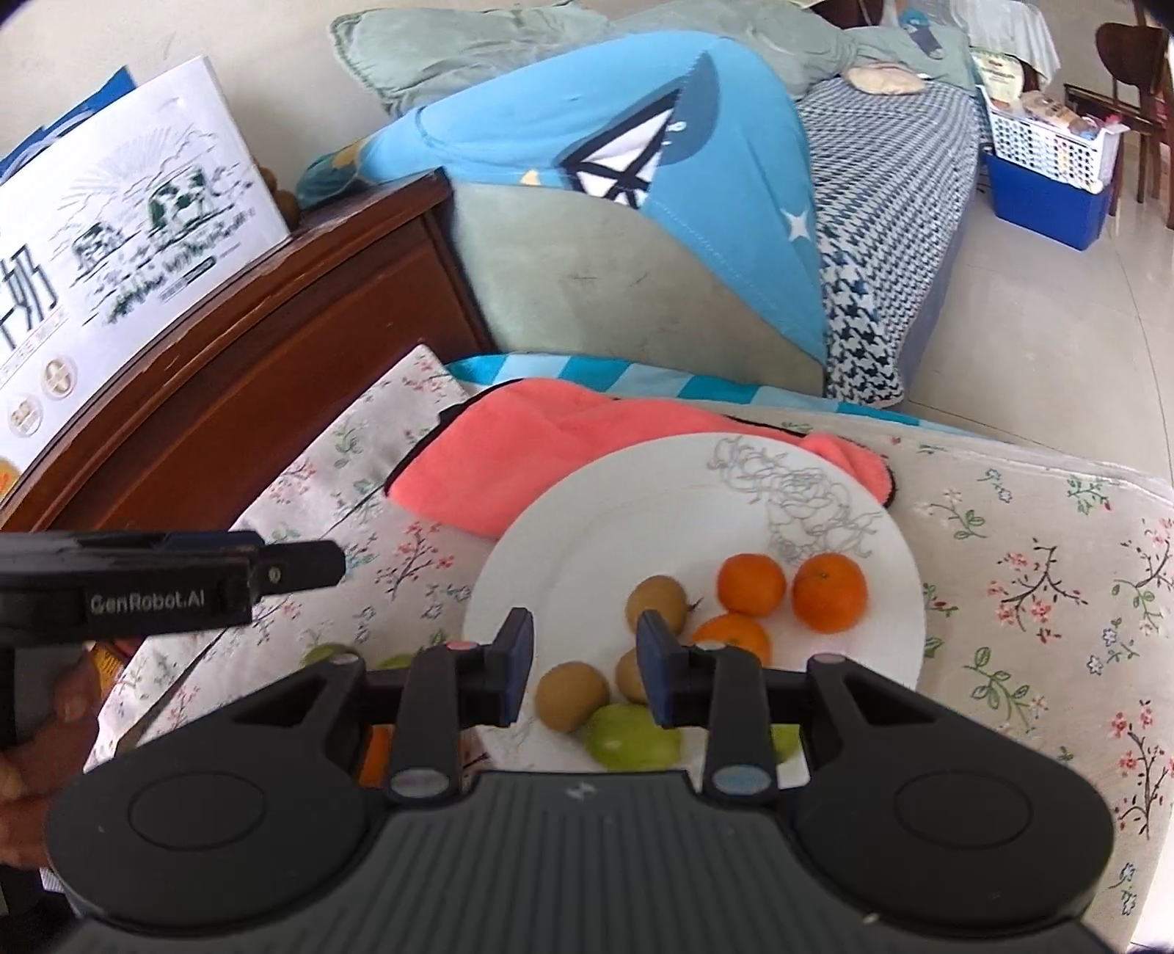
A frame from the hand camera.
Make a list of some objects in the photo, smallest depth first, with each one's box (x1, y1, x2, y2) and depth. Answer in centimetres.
green fruit: [585, 704, 681, 772]; 18.5 cm
orange fruit: [693, 613, 772, 667]; 19.5 cm
orange fruit: [792, 553, 868, 634]; 19.6 cm
brown round fruit: [615, 649, 648, 704]; 20.2 cm
brown round fruit: [535, 662, 610, 733]; 20.2 cm
orange fruit: [717, 553, 787, 616]; 20.9 cm
brown round fruit: [625, 575, 690, 636]; 22.1 cm
blue blanket: [298, 32, 826, 364]; 25.7 cm
white plate: [464, 434, 925, 772]; 27.6 cm
pink cloth: [385, 379, 894, 539]; 33.1 cm
houndstooth bed sheet: [798, 79, 980, 407]; 51.9 cm
green pillow: [329, 2, 610, 117]; 53.3 cm

